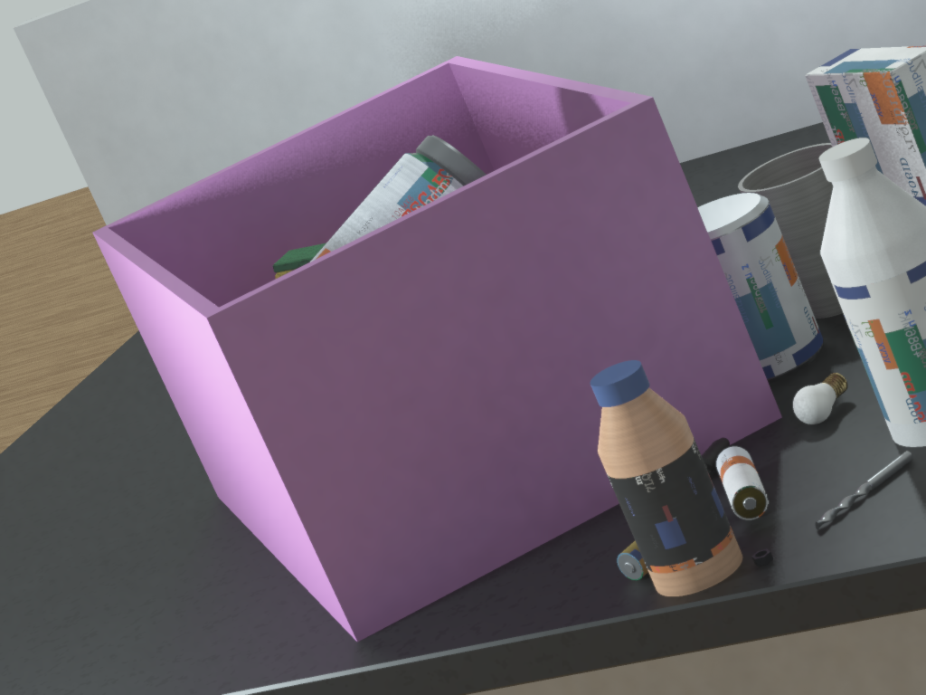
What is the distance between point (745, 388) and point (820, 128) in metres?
0.643

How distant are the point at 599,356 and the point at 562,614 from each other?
0.591 ft

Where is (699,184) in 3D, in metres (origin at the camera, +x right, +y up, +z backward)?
(0.199, 0.137, -2.226)

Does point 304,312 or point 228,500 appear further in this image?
point 228,500

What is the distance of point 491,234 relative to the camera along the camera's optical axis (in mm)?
1572

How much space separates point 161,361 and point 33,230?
5.288m

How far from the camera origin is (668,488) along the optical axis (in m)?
1.437

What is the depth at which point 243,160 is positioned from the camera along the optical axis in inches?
75.73

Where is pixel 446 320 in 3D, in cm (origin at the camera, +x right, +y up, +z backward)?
(-1.0, 1.6, -157.2)

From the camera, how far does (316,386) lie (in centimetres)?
155.5

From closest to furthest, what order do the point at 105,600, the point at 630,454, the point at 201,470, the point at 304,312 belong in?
the point at 630,454
the point at 304,312
the point at 105,600
the point at 201,470

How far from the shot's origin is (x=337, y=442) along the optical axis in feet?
5.133

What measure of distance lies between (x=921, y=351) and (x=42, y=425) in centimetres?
108.4

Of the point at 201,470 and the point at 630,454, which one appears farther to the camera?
the point at 201,470

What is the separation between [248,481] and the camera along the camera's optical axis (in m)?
1.729

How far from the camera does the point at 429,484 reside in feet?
5.203

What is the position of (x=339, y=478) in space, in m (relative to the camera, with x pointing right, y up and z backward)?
(-0.073, -0.077, -1.568)

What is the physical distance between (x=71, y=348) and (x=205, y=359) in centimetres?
404.9

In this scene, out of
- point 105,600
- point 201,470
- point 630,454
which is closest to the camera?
point 630,454

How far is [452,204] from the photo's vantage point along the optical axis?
156.1cm

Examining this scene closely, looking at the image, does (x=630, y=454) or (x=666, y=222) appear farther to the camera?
(x=666, y=222)

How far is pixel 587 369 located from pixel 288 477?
19.5cm

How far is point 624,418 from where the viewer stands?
1435 mm
